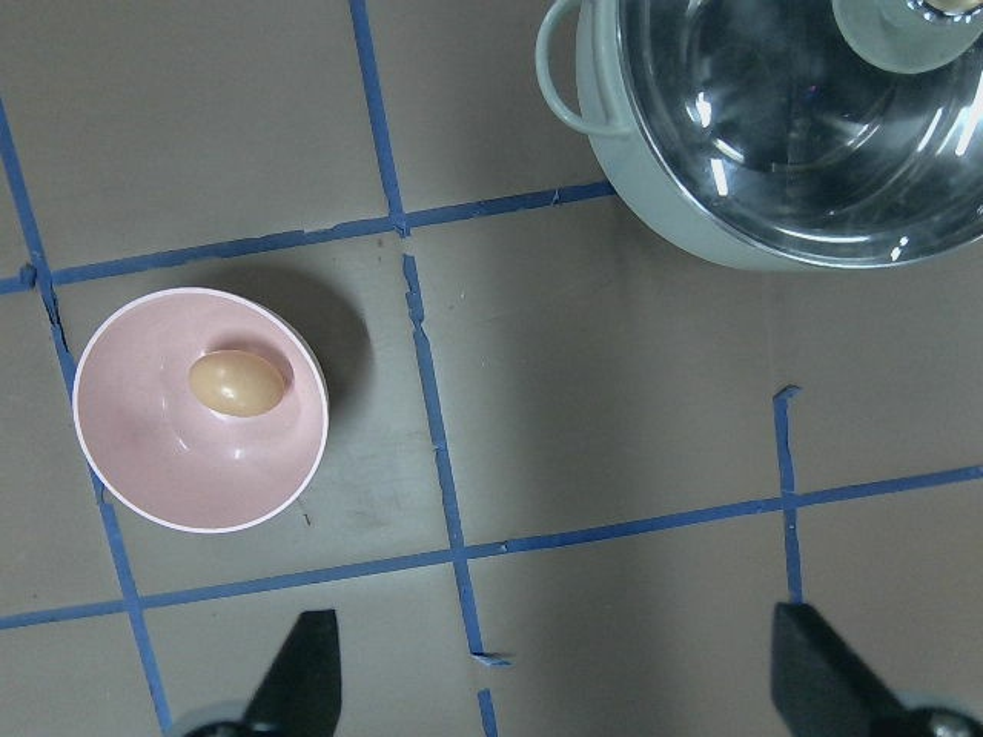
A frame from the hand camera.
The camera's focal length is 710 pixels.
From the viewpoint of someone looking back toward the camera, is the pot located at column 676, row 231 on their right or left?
Left

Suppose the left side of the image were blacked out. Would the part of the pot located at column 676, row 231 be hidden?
No

